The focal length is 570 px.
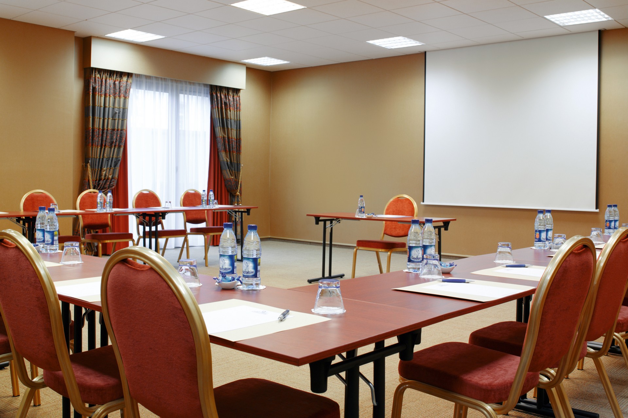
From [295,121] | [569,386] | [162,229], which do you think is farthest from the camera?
[295,121]

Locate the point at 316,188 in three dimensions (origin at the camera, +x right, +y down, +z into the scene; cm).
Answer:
(5, -35, 964)

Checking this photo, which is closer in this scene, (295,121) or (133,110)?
(133,110)

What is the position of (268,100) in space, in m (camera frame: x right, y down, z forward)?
(-0.80, -1.92, 10.14)

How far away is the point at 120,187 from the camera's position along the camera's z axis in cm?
810

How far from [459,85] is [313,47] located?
6.95ft

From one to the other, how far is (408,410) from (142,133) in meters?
6.65

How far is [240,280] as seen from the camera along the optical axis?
2119 mm

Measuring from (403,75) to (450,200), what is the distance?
2.00 metres

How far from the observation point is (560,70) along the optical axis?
711cm

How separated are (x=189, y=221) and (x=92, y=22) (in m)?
2.65

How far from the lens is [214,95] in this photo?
9.09 metres

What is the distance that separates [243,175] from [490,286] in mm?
7761

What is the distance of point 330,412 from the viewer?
157 cm

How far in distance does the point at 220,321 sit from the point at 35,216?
4.58m

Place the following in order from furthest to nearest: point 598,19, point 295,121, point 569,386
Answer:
point 295,121 → point 598,19 → point 569,386

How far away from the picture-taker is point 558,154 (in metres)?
7.18

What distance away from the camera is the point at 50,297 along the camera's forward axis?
168 centimetres

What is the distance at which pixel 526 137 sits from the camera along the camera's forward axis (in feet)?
24.4

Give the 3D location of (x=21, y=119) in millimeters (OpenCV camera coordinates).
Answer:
(-3527, -1085, 6926)

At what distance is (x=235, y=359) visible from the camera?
11.3 ft

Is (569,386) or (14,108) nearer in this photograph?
(569,386)

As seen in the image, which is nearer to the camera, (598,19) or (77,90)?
(598,19)
